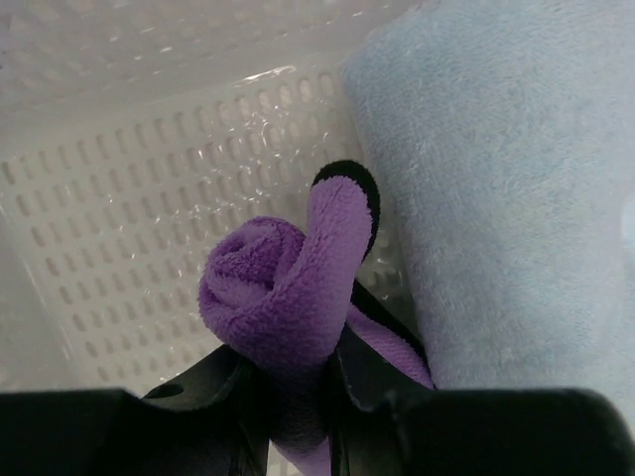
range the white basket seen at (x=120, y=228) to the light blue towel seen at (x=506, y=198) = 165 millimetres
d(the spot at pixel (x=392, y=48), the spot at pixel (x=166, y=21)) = 92 millimetres
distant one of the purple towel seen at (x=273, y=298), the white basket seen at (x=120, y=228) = the white basket
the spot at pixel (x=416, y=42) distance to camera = 120 millimetres
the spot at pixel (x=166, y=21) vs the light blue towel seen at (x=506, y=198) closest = the light blue towel seen at (x=506, y=198)
